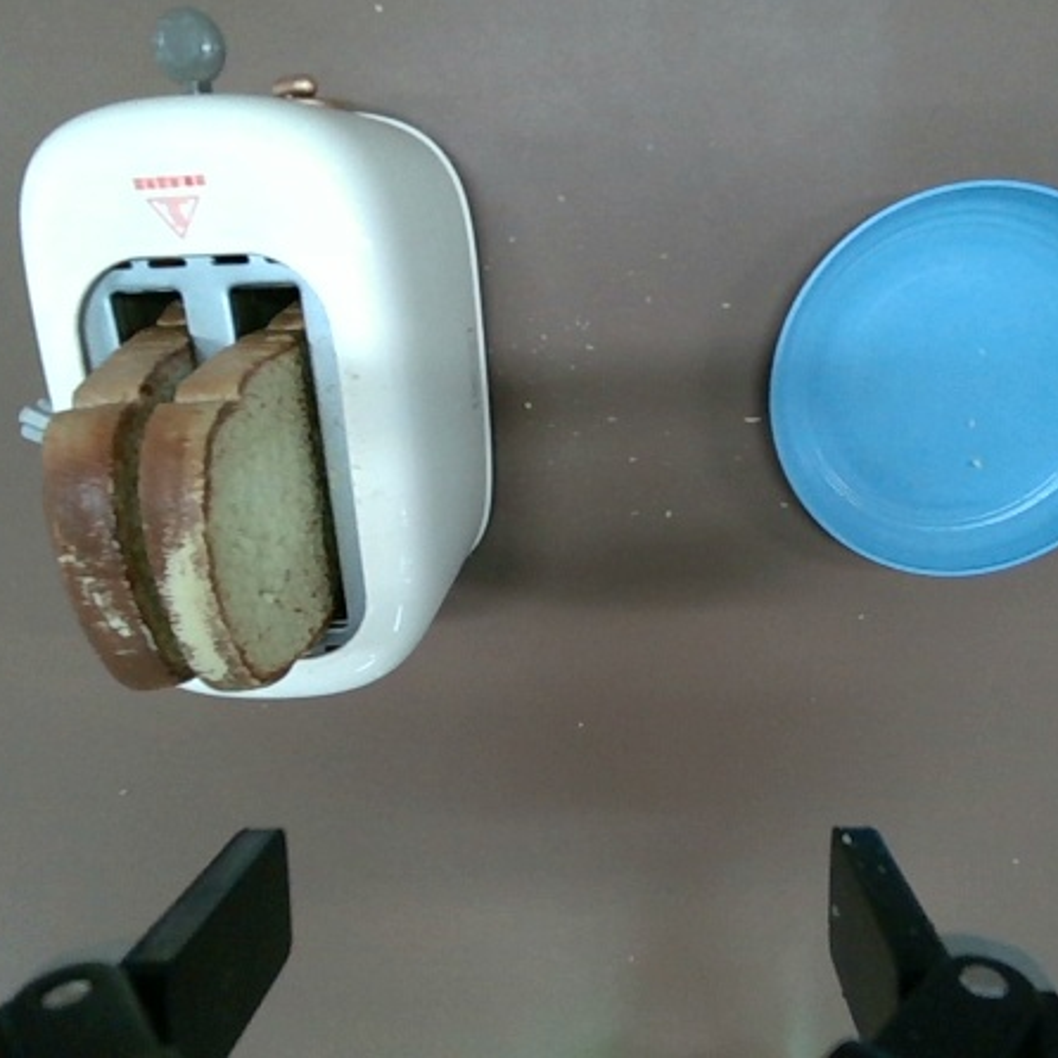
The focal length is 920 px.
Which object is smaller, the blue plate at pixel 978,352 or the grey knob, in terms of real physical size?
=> the grey knob
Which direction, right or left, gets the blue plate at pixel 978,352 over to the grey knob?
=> left
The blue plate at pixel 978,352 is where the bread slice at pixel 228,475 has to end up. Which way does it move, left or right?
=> right
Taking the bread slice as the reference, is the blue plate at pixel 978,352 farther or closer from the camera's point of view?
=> farther
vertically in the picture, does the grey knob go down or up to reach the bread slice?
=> down
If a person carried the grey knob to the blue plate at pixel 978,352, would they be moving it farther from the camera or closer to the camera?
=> farther
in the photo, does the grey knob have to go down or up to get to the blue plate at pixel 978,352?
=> down
